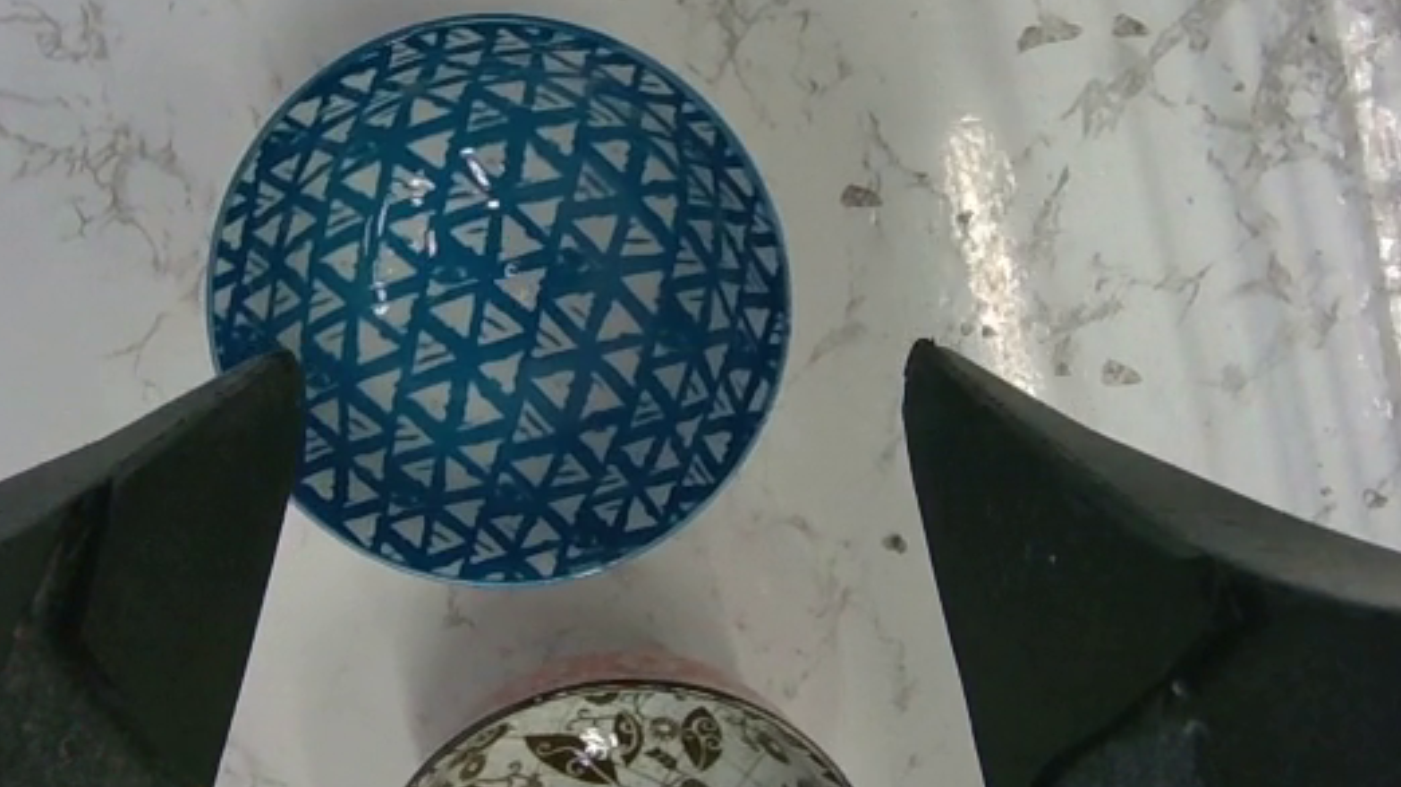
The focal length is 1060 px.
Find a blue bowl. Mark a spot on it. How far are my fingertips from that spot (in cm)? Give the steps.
Where the fingertips would meet: at (599, 372), depth ≈ 14.9 cm
Blue bowl: at (516, 439), depth ≈ 25.2 cm
Ahead = object depth - fingertip depth = 25.2 - 14.9 = 10.3 cm
Right of the fingertips ≈ -2.1 cm
Down from the fingertips ≈ 2.9 cm
Distance = sqrt(ahead^2 + right^2 + down^2) = sqrt(10.3^2 + (-2.1)^2 + 2.9^2) = 10.9 cm
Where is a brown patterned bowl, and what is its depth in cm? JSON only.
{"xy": [610, 780], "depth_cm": 22.2}
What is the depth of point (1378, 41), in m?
0.266
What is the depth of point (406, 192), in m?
0.242
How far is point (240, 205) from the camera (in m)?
0.208
